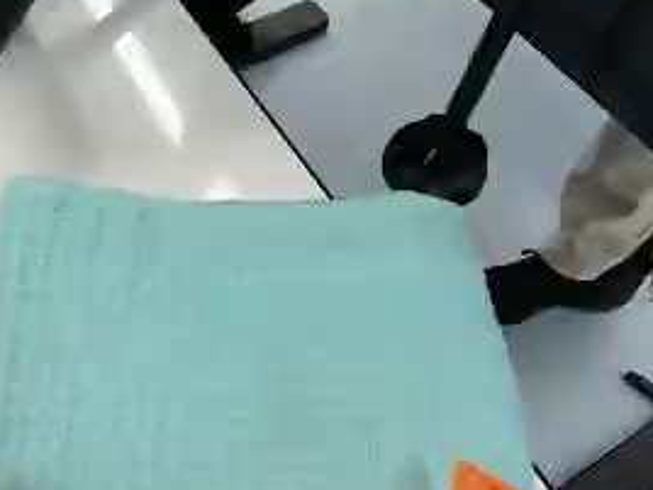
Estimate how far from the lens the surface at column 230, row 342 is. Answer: 197 millimetres.
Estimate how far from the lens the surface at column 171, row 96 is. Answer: 266 millimetres.
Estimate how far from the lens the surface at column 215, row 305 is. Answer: 202 millimetres.
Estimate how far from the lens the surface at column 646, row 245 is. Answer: 1132 millimetres.
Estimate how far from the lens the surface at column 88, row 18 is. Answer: 285 millimetres.
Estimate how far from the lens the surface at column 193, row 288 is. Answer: 203 millimetres.
